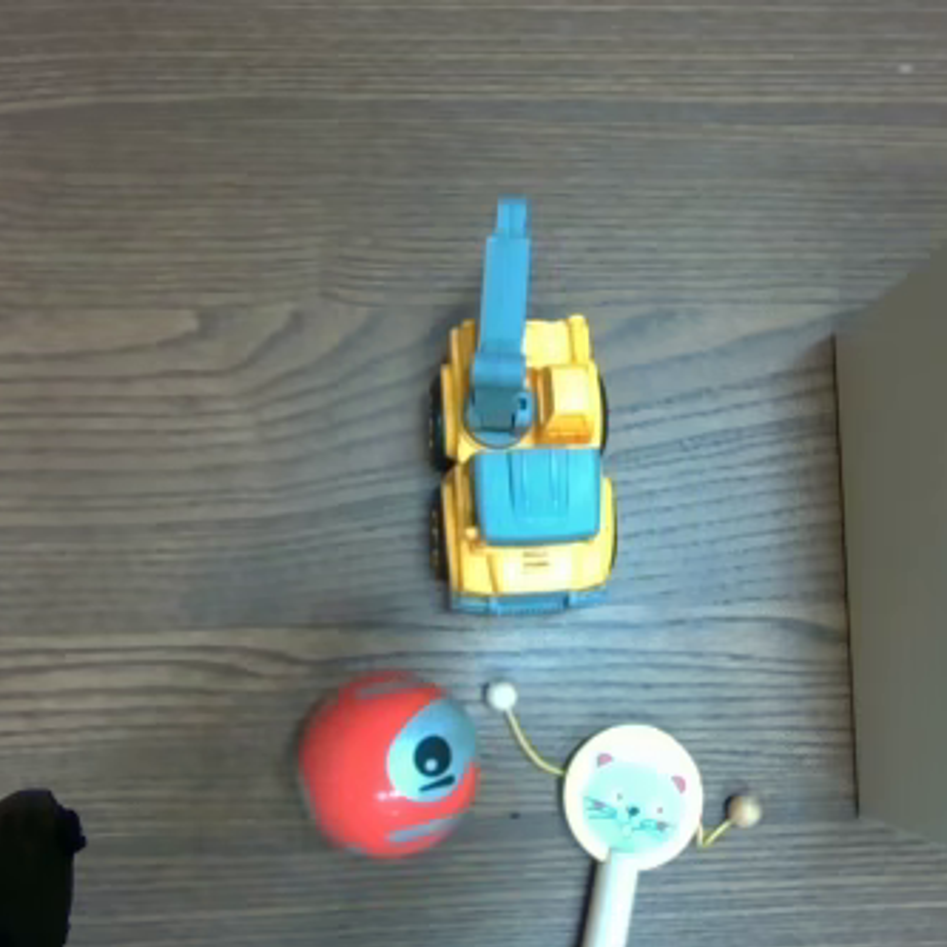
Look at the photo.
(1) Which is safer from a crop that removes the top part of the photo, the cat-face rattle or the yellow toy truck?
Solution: the cat-face rattle
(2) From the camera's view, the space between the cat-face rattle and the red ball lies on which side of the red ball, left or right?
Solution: right
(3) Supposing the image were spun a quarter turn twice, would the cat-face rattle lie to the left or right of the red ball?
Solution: left
